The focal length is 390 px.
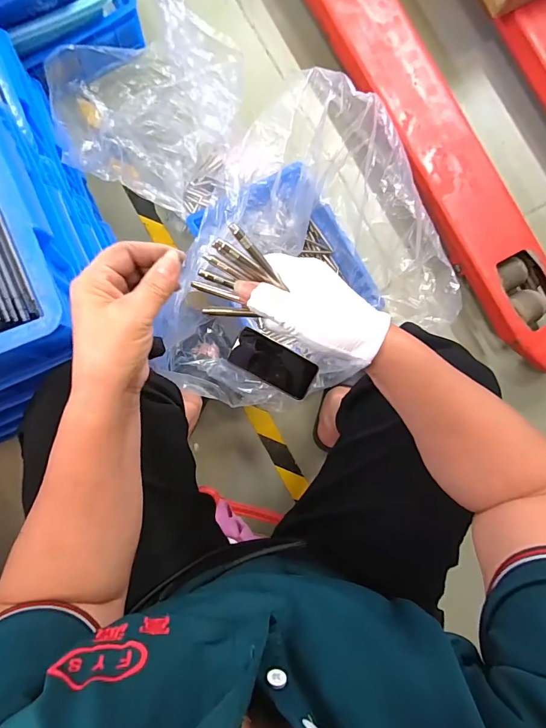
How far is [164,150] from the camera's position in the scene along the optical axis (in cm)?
82.4

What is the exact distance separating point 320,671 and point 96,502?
19.6 cm

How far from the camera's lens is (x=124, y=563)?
13.50 inches

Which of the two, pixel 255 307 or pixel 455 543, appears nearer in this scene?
pixel 255 307

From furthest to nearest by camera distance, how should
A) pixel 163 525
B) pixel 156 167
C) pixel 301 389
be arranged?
pixel 156 167 > pixel 301 389 > pixel 163 525

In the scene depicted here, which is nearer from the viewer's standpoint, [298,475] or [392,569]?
[392,569]

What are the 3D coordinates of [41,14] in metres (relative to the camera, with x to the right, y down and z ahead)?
(-0.419, -0.634, 0.704)

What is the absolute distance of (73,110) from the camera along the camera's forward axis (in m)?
0.828

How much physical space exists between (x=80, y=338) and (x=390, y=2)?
1.013 m

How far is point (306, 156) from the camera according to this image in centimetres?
62.5

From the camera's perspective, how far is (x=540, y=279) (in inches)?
33.31

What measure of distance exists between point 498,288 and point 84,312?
818 mm

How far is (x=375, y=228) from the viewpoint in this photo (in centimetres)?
88.4

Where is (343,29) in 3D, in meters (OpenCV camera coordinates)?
(0.153, -0.721, 0.838)

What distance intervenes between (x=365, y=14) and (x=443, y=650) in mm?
1086

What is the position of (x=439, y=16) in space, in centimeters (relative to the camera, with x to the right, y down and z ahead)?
(42.1, -88.1, 98.4)

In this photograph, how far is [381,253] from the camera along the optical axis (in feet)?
2.974

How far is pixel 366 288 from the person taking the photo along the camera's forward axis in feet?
2.411

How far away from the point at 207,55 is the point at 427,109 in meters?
0.489

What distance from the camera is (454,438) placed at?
1.070 ft

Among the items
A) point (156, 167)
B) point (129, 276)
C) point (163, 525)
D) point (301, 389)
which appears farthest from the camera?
point (156, 167)

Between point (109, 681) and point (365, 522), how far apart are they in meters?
0.289

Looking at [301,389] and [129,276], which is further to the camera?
[301,389]
